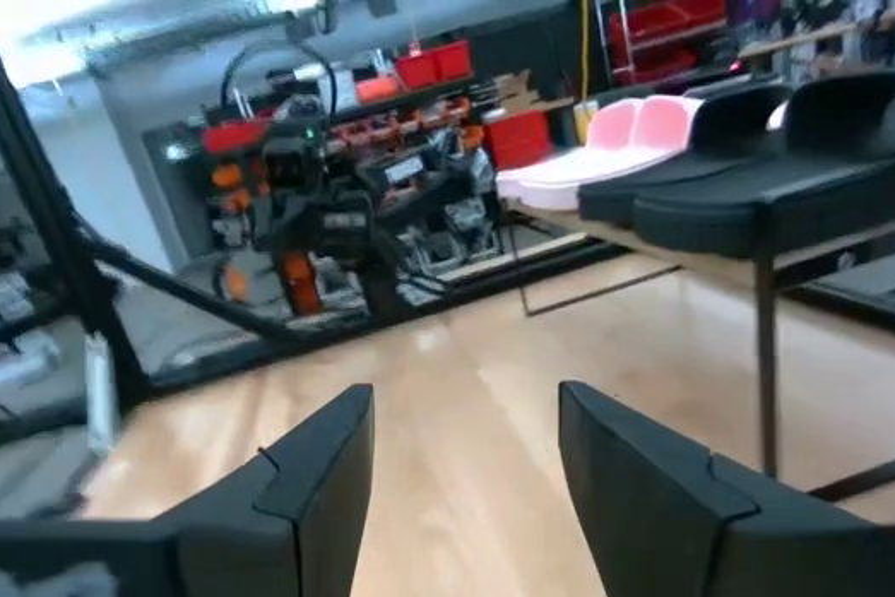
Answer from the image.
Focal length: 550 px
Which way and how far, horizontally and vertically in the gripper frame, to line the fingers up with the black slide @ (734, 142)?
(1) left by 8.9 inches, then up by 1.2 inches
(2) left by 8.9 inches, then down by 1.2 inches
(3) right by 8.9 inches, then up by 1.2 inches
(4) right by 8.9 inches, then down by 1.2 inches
(3)

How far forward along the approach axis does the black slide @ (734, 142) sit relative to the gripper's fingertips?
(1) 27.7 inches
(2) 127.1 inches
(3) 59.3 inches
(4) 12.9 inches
(4)

